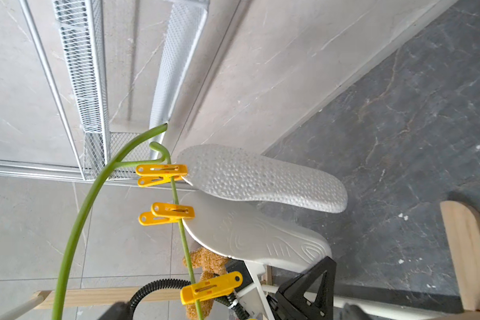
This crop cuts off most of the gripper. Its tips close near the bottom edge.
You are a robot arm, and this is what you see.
How far ahead of your fingertips is the white insole at (233, 173), counting only the way the gripper faces? Roughly is fine.
approximately 190 millimeters
Which way is the white insole at (233, 173) from the fingertips, left or right, and how far? Roughly is fine.
9 millimeters left
